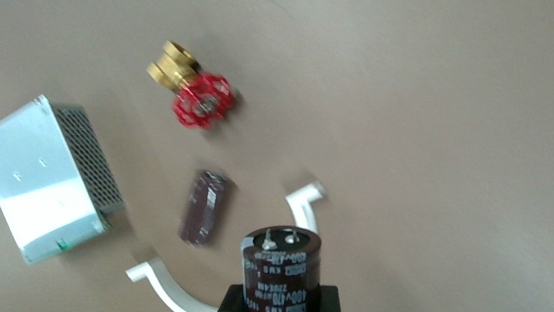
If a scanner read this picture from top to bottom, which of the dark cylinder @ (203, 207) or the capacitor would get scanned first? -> The dark cylinder
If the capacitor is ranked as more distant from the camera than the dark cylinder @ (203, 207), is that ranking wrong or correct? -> Wrong
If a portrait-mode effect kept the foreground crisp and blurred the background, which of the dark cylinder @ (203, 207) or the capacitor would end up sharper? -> The capacitor
